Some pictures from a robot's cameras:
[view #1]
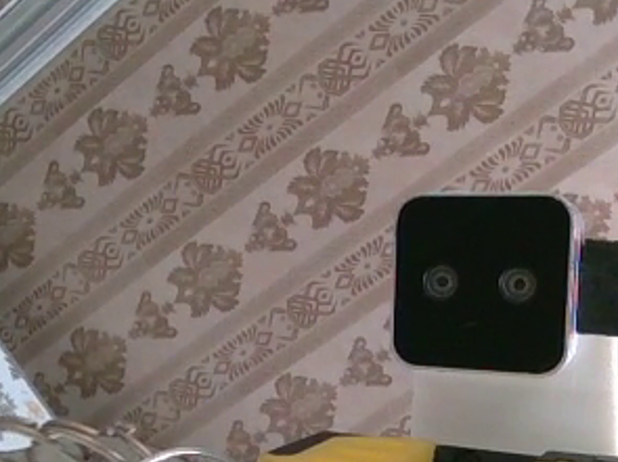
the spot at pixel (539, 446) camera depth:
186 mm
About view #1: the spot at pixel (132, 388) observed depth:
735 mm
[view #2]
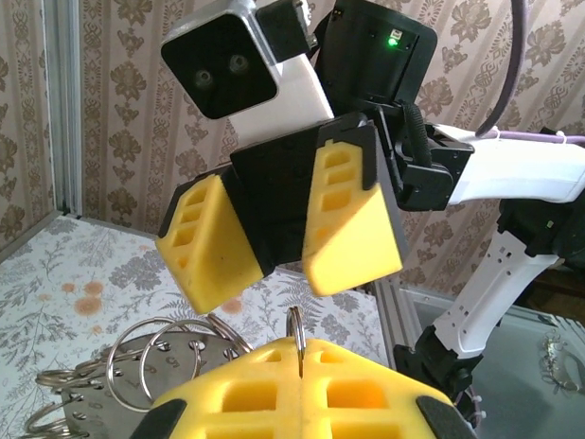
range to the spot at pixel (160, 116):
734 mm
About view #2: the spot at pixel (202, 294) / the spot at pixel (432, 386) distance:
559 mm
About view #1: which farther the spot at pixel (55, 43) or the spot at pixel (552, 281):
the spot at pixel (55, 43)
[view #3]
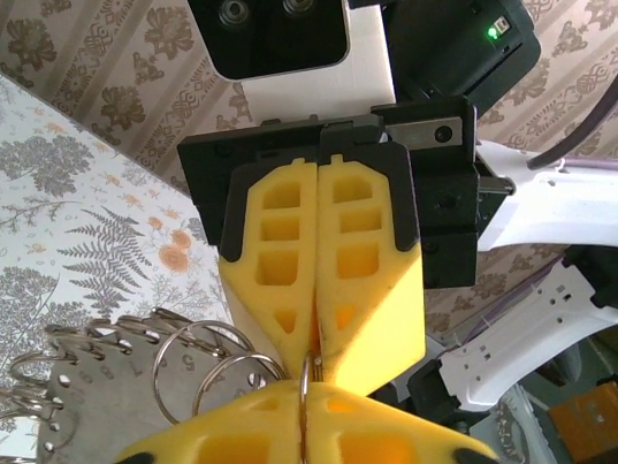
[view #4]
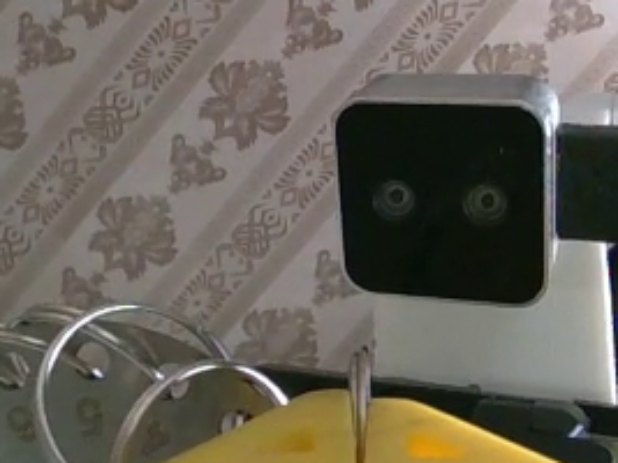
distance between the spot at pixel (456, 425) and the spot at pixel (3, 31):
631 mm
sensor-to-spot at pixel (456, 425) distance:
86 mm
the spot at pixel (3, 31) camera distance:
649 mm
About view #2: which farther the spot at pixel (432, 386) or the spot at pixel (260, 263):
the spot at pixel (432, 386)
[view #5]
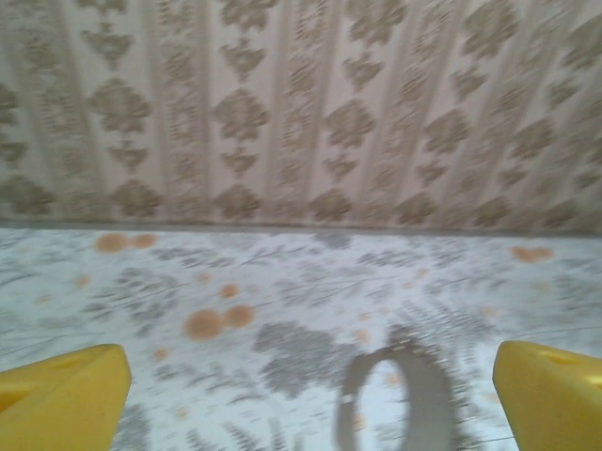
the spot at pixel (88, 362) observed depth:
80 mm
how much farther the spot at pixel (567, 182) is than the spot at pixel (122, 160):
126 mm
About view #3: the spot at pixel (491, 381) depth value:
489 mm
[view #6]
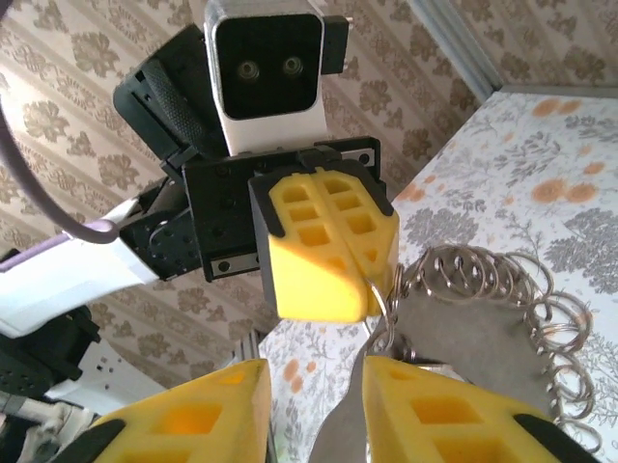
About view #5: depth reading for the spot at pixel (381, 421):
354 mm
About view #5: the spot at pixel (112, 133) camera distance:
452 mm
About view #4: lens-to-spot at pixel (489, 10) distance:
646 mm
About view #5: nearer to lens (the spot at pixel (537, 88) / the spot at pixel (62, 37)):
the spot at pixel (62, 37)
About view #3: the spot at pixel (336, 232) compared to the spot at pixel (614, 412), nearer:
the spot at pixel (336, 232)
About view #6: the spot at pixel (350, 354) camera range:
588 mm
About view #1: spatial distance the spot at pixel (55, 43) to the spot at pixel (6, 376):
288 mm
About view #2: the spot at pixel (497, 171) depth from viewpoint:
322 mm
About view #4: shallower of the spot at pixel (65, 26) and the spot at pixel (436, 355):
the spot at pixel (436, 355)
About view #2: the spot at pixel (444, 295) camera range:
897 mm
